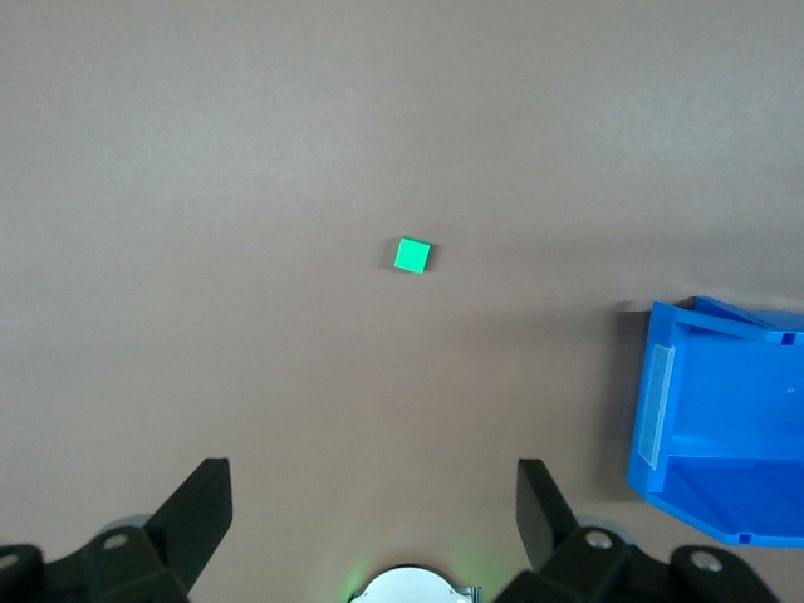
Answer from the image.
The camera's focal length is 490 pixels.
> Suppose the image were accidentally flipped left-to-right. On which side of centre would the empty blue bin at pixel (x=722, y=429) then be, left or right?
Left
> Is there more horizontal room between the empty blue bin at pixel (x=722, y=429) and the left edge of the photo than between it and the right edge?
Yes
